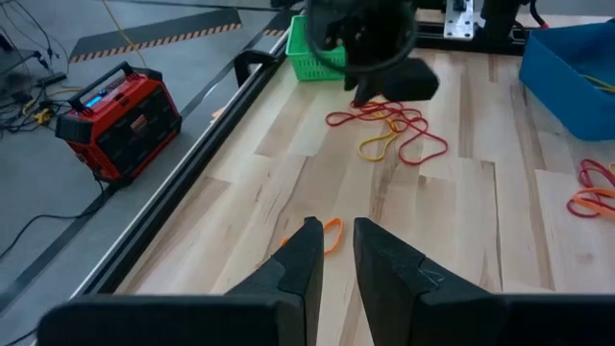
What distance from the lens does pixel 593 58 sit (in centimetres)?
48.1

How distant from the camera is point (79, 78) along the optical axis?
2353 mm

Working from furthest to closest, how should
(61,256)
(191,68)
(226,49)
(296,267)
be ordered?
(226,49)
(191,68)
(61,256)
(296,267)

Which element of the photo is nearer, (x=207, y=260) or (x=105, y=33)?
(x=207, y=260)

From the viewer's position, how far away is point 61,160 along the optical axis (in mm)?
1730

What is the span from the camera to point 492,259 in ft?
0.989

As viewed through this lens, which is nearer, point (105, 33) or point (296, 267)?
point (296, 267)

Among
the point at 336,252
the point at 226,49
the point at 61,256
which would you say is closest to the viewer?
the point at 336,252

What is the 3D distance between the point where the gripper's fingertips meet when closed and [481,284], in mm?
246

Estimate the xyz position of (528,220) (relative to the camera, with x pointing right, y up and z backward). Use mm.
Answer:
(231, -47, -326)

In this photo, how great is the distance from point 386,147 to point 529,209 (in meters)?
0.175

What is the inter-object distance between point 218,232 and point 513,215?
0.322 meters

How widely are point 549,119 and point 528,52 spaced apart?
114mm

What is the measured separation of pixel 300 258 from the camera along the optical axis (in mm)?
75

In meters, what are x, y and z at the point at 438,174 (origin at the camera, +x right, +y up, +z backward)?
(0.156, 0.002, -0.378)

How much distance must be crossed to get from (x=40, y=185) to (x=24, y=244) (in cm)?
38.0

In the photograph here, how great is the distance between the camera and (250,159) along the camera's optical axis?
0.423 metres

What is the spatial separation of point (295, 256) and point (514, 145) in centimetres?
42.3

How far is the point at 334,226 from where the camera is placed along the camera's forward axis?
1.120 feet

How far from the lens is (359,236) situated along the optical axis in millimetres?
93

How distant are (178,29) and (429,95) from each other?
10.085 ft

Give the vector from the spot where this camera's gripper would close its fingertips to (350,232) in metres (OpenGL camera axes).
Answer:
(0.033, -0.041, -0.226)

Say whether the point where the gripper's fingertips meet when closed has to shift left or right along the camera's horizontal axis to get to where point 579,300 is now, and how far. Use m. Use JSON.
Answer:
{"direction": "right", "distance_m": 0.021}

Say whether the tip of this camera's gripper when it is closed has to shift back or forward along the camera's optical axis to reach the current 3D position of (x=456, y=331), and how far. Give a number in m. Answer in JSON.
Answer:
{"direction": "back", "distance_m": 0.065}

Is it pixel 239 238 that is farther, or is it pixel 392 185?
pixel 392 185

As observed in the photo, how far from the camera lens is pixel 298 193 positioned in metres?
0.377

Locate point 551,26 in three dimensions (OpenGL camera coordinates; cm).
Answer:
(45.2, 28.1, -57.8)
